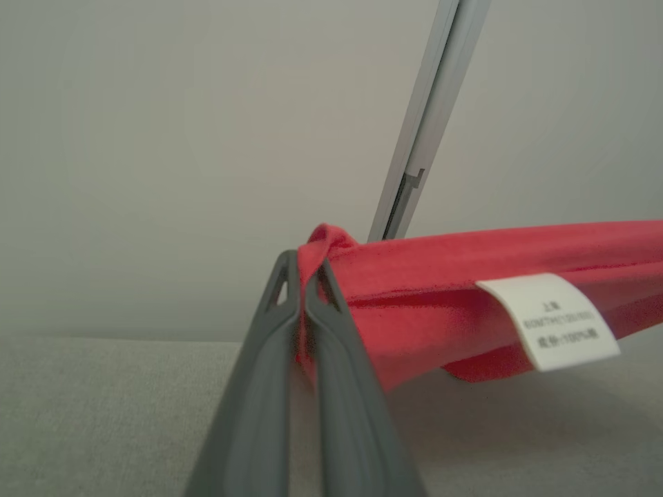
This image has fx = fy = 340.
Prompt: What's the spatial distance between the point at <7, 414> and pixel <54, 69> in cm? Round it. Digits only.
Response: 33

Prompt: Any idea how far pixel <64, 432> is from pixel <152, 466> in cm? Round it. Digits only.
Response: 8

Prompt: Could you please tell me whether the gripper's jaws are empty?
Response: No, they are holding some fabric.

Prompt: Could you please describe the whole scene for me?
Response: A dark gripper is pinching a piece of red fabric, which stretches off to the right and has a white printed tag on it. Below is a plain greyish surface, and behind it is a pale, plain backdrop with a slanted metallic strip running up towards the top.

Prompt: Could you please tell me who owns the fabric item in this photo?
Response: I'm sorry, but the photo doesn't show who owns it.

